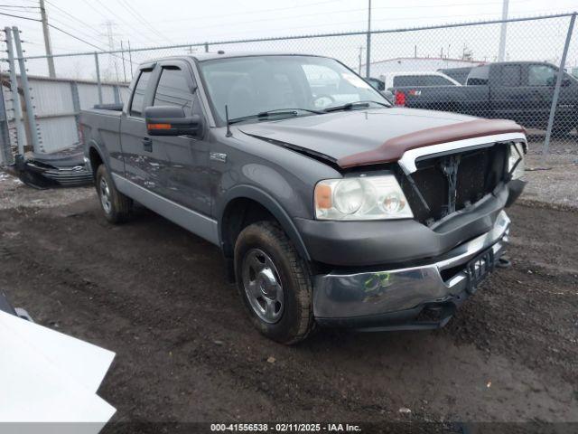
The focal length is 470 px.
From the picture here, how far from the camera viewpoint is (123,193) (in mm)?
5508

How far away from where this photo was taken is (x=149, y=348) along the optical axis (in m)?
3.16

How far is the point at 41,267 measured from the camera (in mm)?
4684

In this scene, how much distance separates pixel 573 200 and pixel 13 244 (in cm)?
696

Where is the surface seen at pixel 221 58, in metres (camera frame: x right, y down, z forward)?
(-0.56, -1.33, 3.92)

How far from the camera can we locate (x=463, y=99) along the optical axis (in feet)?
38.7

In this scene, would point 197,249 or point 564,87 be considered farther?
point 564,87

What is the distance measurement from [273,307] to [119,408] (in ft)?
3.51

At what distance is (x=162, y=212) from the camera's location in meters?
4.41

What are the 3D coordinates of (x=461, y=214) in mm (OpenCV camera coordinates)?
(1054, -14, 2865)

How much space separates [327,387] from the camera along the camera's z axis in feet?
8.93

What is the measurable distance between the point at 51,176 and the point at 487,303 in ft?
23.9

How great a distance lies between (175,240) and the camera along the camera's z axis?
5.27 meters

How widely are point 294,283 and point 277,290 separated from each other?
26cm

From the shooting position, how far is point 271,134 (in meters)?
3.08

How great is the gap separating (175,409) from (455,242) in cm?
181

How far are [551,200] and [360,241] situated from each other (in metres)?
4.88

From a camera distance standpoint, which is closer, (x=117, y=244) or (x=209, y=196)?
(x=209, y=196)

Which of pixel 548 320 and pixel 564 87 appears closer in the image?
pixel 548 320

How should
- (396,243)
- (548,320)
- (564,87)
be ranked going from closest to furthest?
1. (396,243)
2. (548,320)
3. (564,87)

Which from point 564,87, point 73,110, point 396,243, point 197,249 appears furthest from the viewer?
point 73,110

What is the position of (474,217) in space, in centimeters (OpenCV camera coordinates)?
(113, 0, 285)

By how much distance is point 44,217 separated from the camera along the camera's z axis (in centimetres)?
650
